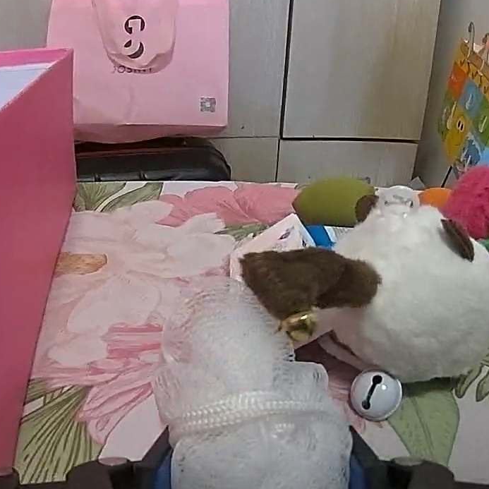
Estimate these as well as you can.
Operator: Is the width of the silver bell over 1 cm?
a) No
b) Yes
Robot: b
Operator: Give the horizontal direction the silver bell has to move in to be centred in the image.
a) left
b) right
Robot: a
